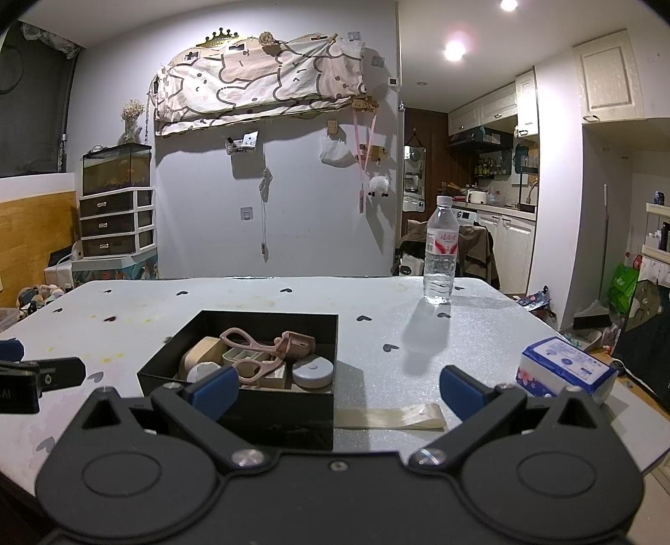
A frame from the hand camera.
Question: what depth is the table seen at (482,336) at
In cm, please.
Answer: approx. 49.6 cm

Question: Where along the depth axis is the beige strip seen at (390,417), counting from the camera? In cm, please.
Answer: approx. 31.1 cm

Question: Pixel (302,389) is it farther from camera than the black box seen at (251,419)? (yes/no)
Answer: yes

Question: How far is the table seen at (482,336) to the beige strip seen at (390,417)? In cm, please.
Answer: approx. 27.1 cm

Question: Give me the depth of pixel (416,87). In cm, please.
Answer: approx. 234.5 cm

